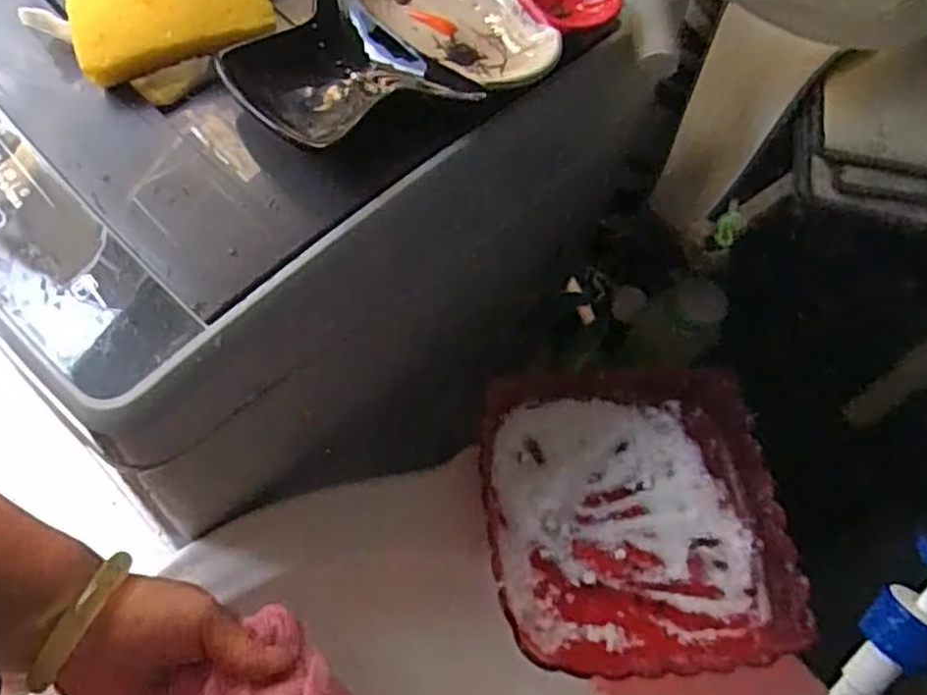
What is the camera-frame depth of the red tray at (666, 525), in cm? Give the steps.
Edge pixels: (486, 527), (788, 527)
True size across the view ≈ 21.2 cm
Size in pixels = 788 - 486 = 302 px
Focal length ≈ 730 px
Distance from the camera = focal length × true size / size in pixels = 730 × 21.2 / 302 = 51.2 cm
